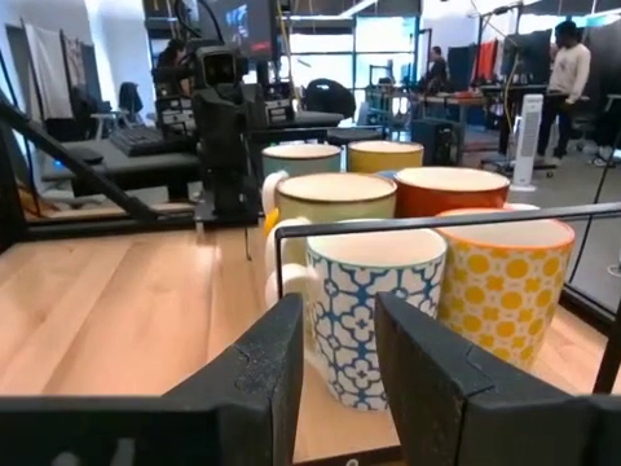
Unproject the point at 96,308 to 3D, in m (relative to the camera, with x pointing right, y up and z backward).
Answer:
(-0.254, -0.090, -0.492)

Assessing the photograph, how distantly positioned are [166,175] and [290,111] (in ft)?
1.670

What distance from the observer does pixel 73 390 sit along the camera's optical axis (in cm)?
36.2

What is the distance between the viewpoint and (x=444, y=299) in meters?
0.275

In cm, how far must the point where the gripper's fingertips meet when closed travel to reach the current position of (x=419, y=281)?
14.3

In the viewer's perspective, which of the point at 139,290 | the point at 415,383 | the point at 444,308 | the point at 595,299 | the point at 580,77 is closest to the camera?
the point at 415,383

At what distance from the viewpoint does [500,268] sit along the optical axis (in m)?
0.247

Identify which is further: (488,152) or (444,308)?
(488,152)

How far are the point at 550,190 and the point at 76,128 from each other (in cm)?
521.8

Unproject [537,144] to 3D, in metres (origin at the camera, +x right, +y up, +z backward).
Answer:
(2.673, 1.044, -4.981)

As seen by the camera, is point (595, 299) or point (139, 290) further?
point (139, 290)

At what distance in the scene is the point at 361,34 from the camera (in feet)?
18.344

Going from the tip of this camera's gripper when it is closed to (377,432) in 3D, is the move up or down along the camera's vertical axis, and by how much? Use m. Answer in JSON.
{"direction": "down", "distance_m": 0.106}

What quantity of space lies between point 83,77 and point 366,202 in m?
5.926

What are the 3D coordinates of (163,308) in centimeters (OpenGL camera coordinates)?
(-17.3, -8.9, -49.1)

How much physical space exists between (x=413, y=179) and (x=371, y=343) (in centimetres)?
15.7

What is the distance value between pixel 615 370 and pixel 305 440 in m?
0.197

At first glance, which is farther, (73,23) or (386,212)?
(73,23)

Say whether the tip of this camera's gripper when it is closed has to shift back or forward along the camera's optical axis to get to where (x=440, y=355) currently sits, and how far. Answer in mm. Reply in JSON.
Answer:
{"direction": "back", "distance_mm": 38}

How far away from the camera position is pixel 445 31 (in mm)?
5569

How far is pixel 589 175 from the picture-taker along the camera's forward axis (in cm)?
494.2

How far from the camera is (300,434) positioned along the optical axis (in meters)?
0.262

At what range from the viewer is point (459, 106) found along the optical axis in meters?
5.437

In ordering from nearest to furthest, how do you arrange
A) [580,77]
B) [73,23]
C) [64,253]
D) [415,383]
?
[415,383], [64,253], [580,77], [73,23]

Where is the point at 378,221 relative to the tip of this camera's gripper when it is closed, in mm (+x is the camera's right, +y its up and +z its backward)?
(24, 24, -93)

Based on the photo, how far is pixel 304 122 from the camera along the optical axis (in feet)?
3.960

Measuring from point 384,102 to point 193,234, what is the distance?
540.3cm
